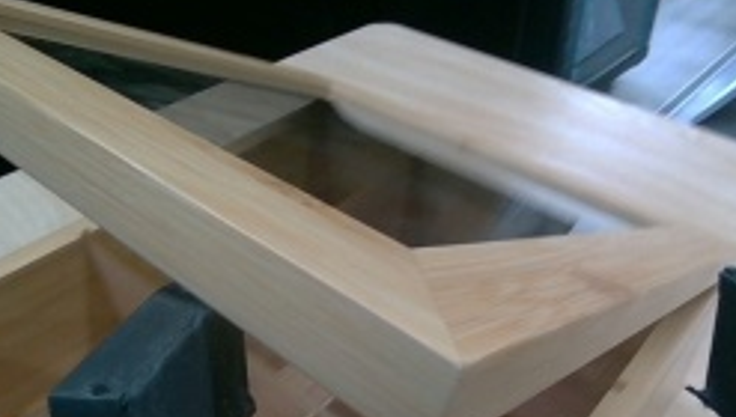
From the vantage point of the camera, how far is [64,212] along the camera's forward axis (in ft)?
1.38

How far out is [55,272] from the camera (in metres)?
0.28

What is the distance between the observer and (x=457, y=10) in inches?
60.13

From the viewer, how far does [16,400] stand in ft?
0.91

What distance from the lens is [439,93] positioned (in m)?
0.54

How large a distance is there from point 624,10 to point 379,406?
2.16 metres

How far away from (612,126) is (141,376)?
0.47 meters

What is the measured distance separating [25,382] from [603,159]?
0.37m

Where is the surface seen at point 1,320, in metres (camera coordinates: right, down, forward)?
(-0.144, 0.045, 0.265)

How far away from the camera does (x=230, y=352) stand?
0.09 metres

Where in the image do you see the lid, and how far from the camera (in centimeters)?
[245,239], 8.1 centimeters

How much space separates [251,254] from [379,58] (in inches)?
21.20

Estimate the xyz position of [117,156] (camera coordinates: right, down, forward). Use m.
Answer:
(-0.036, -0.007, 0.098)

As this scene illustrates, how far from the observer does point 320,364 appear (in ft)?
0.25

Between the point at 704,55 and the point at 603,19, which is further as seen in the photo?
the point at 704,55

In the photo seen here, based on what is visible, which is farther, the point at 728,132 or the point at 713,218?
the point at 728,132

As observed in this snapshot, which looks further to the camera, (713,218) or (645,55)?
(645,55)

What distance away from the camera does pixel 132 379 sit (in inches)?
2.62
